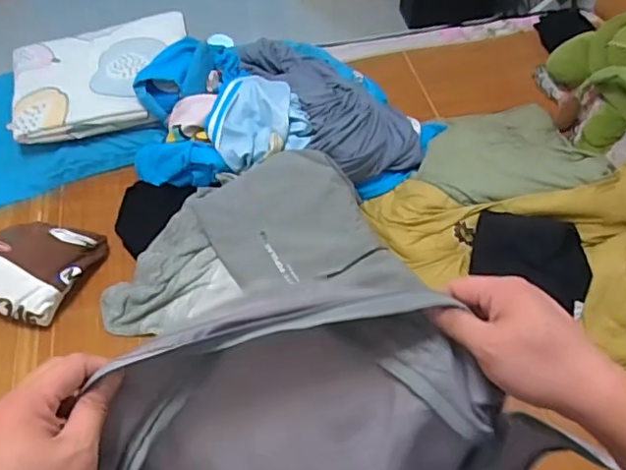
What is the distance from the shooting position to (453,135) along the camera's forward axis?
1.33 m

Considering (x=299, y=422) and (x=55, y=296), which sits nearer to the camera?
(x=299, y=422)

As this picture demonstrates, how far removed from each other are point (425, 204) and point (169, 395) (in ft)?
3.11

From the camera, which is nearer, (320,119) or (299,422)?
(299,422)

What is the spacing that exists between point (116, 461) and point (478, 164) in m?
1.10

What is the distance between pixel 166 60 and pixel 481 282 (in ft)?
4.01

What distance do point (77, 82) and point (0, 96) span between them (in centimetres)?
25.2

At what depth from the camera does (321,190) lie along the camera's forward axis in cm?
122.5

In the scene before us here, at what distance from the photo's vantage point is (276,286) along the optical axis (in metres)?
1.17

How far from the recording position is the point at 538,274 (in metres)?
1.19

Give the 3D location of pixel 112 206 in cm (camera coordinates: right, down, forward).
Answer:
(-50.2, -7.0, 140.5)

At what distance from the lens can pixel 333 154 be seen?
4.277 ft

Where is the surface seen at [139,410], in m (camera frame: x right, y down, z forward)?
(-0.128, 0.129, 0.414)

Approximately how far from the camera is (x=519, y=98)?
67.14 inches

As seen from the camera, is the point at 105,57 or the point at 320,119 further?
the point at 105,57

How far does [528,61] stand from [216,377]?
5.242 feet

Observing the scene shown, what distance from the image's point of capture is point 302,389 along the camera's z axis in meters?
0.44

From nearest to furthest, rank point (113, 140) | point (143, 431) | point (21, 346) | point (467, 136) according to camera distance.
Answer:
point (143, 431)
point (21, 346)
point (467, 136)
point (113, 140)

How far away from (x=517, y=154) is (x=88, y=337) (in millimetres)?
1018

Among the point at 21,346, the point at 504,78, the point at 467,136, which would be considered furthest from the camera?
the point at 504,78

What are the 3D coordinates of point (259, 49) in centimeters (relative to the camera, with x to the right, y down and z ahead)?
(-14.9, -51.9, 157.5)

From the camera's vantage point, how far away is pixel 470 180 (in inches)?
52.44

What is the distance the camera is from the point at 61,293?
1201 mm
